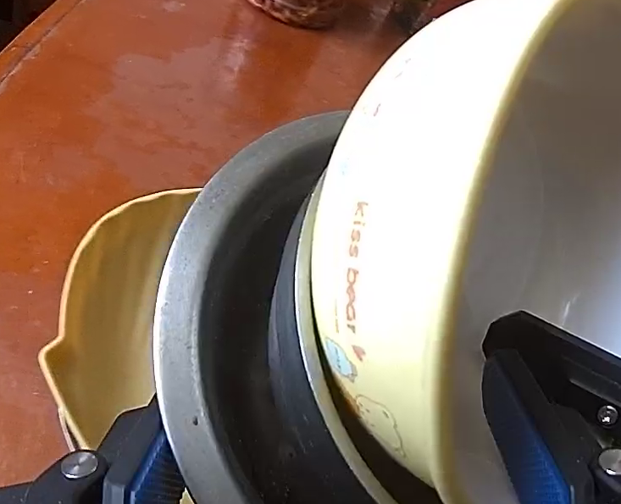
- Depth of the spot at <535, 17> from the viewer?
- 2.8 inches
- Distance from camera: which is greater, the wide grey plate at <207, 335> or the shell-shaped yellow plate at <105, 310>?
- the shell-shaped yellow plate
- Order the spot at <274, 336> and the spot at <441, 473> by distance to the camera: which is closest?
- the spot at <441, 473>
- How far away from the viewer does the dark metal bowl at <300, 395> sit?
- 3.8 inches
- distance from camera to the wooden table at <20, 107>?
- 10.5 inches
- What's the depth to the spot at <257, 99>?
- 13.7 inches
